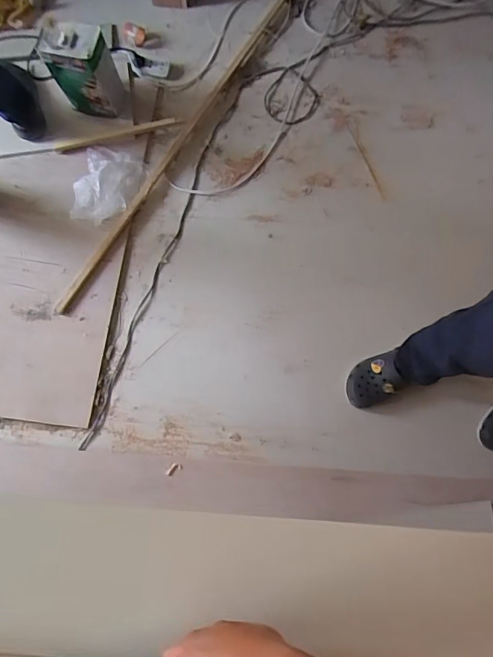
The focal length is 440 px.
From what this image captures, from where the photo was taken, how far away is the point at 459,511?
1.086 metres

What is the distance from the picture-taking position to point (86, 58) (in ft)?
3.828

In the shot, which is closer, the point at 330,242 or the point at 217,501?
the point at 217,501

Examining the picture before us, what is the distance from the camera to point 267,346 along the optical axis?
47.52 inches

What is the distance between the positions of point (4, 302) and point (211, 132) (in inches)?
31.10

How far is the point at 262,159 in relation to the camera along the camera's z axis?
1.314 m

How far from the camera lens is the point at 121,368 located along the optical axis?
1.182 metres

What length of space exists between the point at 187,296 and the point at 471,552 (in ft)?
3.218

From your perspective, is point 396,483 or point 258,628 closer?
point 258,628

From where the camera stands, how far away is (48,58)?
1181 millimetres

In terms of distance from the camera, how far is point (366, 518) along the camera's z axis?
108.5 centimetres

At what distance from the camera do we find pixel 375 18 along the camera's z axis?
1.410 meters

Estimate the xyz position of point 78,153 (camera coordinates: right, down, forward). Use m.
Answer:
(-0.511, -0.531, 1.328)

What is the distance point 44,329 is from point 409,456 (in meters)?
1.022

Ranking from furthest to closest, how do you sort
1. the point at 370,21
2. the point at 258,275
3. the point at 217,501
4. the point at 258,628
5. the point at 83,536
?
1. the point at 370,21
2. the point at 258,275
3. the point at 217,501
4. the point at 83,536
5. the point at 258,628

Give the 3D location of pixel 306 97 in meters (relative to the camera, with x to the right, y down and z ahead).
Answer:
(0.188, -0.725, 1.369)

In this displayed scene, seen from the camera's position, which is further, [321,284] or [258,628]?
[321,284]

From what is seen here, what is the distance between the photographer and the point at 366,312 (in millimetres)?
1267

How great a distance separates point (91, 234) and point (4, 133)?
542mm

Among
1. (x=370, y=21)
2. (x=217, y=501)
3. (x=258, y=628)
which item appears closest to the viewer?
(x=258, y=628)

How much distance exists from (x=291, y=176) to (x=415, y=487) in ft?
3.017

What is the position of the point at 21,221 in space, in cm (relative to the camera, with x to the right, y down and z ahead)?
(-66.0, -31.3, 128.0)

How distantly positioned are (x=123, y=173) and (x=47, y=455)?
825 mm
